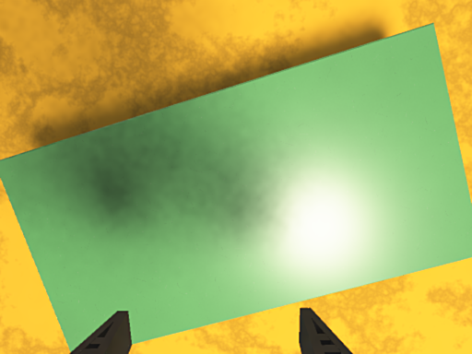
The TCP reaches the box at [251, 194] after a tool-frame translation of 1.7 cm to the right, 3.1 cm up and 7.1 cm forward.
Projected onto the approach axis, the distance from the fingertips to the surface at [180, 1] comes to 13.7 cm.
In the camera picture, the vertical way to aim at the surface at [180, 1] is up.
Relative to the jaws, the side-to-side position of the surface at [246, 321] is 1.6 cm to the right.
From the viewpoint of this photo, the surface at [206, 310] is 20.1 cm away.
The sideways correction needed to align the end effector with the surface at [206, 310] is 0.9 cm to the left.
